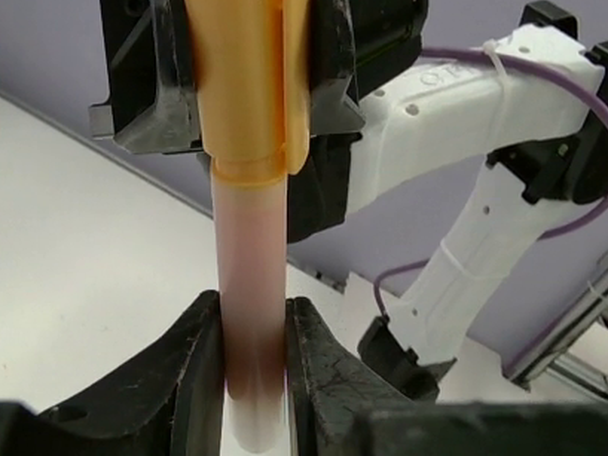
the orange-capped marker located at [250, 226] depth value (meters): 0.111
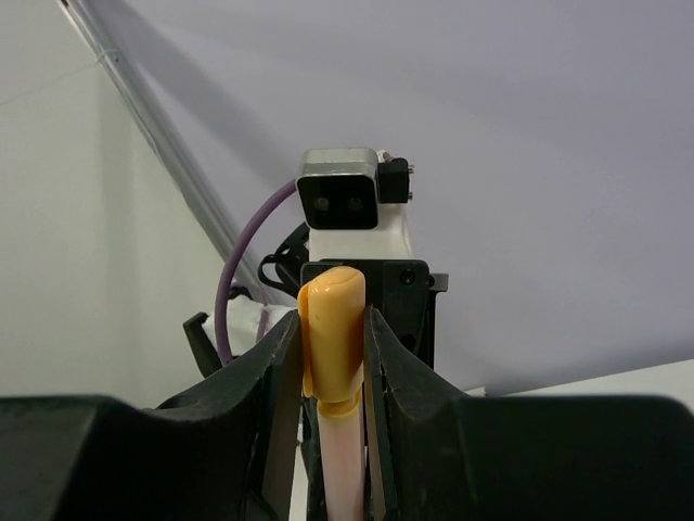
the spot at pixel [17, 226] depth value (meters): 0.900
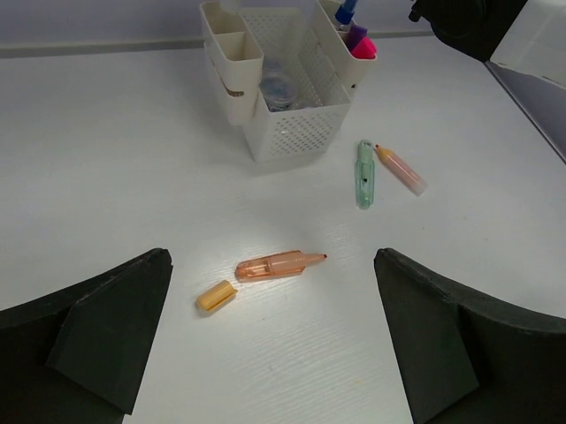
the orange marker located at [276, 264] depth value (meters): 0.412
